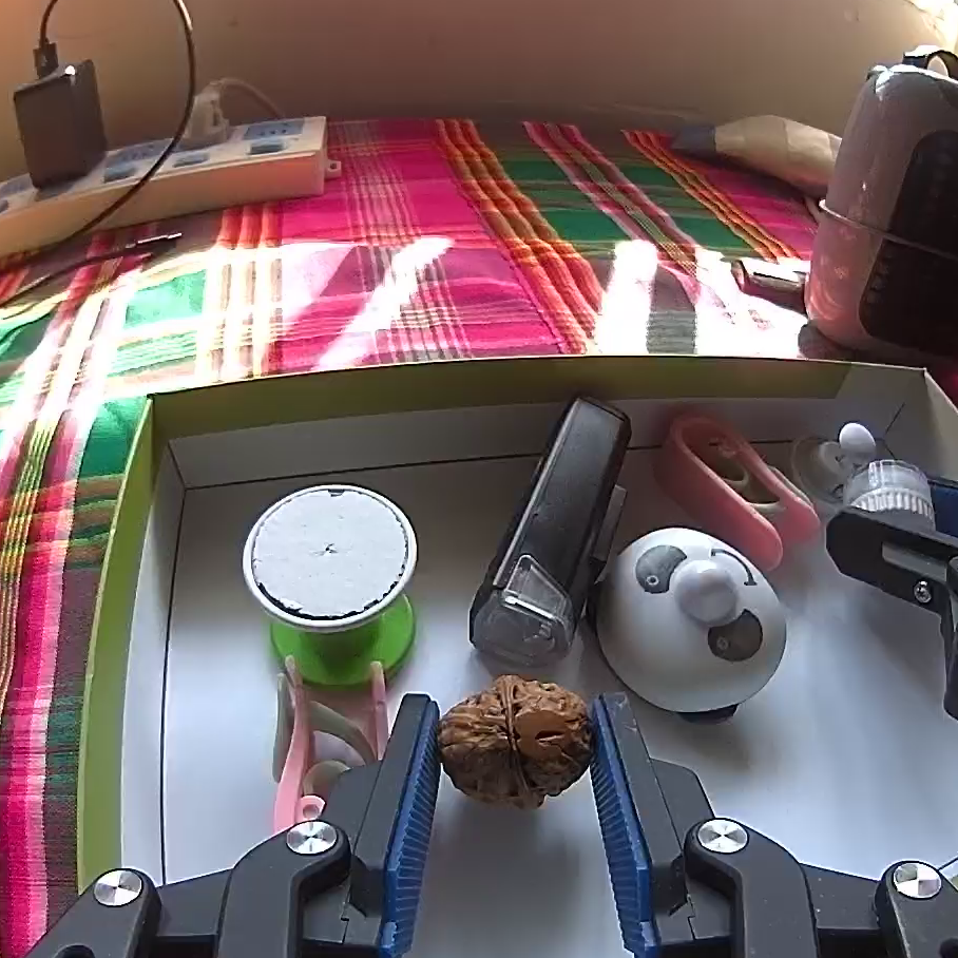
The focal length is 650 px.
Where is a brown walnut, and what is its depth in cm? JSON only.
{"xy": [514, 743], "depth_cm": 10.2}
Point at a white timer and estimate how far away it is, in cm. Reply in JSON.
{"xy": [692, 616], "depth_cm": 13.5}
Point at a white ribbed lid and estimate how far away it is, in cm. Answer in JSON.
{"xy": [889, 486], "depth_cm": 15.4}
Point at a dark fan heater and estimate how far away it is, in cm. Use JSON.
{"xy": [936, 211], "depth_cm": 18.3}
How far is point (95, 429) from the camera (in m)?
0.175
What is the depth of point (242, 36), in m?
0.318
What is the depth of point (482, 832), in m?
0.121
